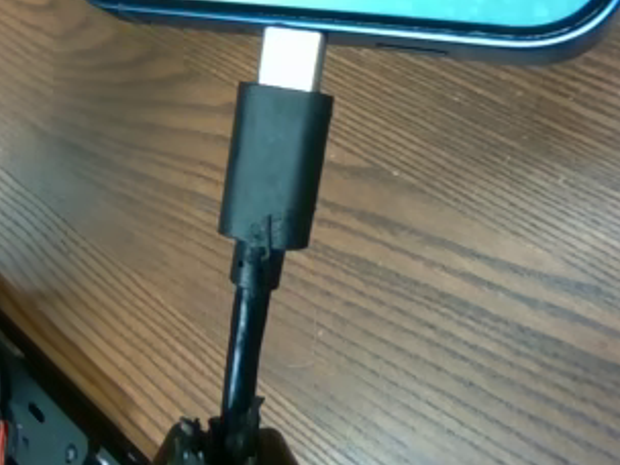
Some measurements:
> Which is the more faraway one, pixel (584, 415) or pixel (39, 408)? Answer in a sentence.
Between pixel (584, 415) and pixel (39, 408), the object deeper in the scene is pixel (39, 408).
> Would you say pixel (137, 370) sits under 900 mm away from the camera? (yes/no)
Yes
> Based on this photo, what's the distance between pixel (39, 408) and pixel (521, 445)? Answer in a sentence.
Measured point to point, pixel (39, 408) and pixel (521, 445) are 263 mm apart.
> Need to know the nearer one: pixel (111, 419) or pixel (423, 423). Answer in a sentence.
Measured from the camera, the closer of pixel (111, 419) and pixel (423, 423) is pixel (423, 423).
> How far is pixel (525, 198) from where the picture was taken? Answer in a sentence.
Pixel (525, 198) has a depth from the camera of 277 mm.
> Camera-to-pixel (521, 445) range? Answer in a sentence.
Pixel (521, 445) appears at a camera distance of 278 mm.
